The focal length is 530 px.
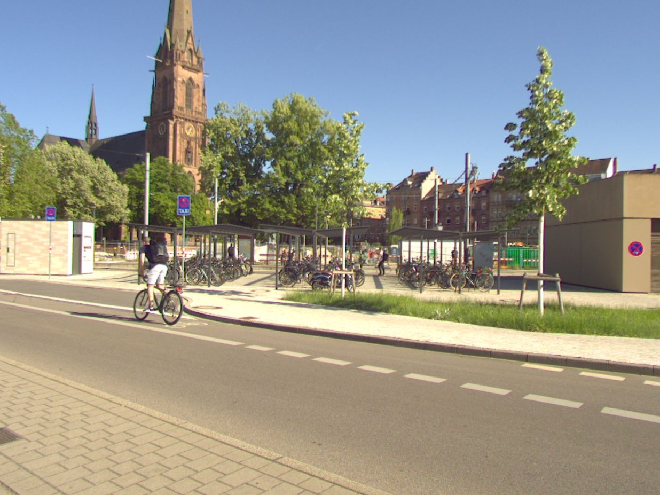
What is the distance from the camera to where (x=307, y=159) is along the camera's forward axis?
6760 cm

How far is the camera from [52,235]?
87.3 feet

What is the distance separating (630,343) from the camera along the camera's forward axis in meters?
9.40

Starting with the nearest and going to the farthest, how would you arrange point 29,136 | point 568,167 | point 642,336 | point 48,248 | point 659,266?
point 642,336
point 568,167
point 659,266
point 48,248
point 29,136

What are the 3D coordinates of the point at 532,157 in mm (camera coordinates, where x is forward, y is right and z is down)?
(13041, 4838, -2115)

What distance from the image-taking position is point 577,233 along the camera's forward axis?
1004 inches

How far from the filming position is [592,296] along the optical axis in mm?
20395

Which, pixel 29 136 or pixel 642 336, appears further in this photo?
pixel 29 136

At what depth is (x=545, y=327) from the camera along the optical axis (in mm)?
10665

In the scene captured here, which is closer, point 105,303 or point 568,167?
point 568,167

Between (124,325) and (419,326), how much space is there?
5.88 m

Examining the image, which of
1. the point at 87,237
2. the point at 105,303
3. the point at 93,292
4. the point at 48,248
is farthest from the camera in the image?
the point at 87,237

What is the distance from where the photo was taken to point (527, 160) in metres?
12.2

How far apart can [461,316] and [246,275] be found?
57.9 feet

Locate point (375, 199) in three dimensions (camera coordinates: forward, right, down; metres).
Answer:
(17.31, 1.45, -1.52)

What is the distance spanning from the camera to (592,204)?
23.9 m

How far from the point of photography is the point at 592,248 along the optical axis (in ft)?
78.6

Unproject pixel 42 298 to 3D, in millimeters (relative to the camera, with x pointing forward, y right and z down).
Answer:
(16207, -8963, 1550)

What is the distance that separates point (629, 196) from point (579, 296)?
4.29m

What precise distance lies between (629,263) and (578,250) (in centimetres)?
430

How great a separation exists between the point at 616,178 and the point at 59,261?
25.9m

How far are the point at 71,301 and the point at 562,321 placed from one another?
13.0 metres

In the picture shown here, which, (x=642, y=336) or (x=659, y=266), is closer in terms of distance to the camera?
(x=642, y=336)
